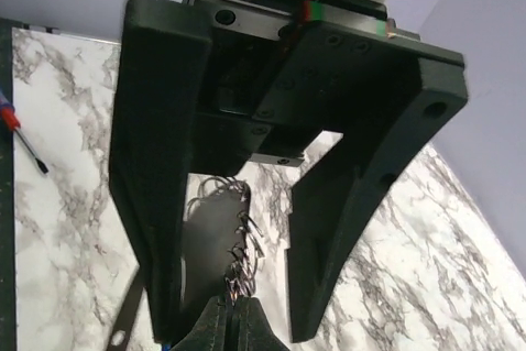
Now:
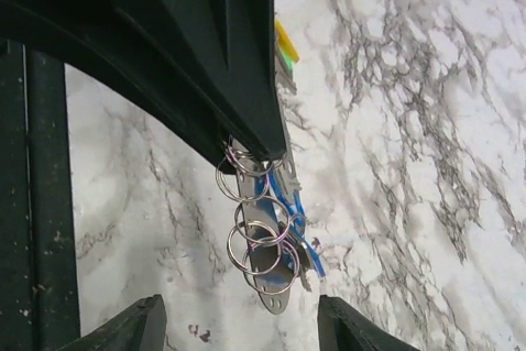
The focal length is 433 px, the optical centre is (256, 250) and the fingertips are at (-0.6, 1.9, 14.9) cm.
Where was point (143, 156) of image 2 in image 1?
[88, 304]
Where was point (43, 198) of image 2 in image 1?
out of view
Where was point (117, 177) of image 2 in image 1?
[62, 326]
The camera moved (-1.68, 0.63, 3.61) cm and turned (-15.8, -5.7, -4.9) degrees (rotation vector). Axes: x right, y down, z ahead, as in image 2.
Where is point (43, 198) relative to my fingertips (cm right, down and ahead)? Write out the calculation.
In image 1: out of view, so can't triangulate
Depth: about 34.2 cm
Right of the camera: about -17.0 cm
Down from the camera: about -4.2 cm
From the fingertips = (right, down, depth) - fingertips = (-17.0, -4.2, 34.2) - (-0.6, 1.9, 14.9) = (-16.4, -6.1, 19.3) cm
If I closed now, would that point be between the fingertips? no
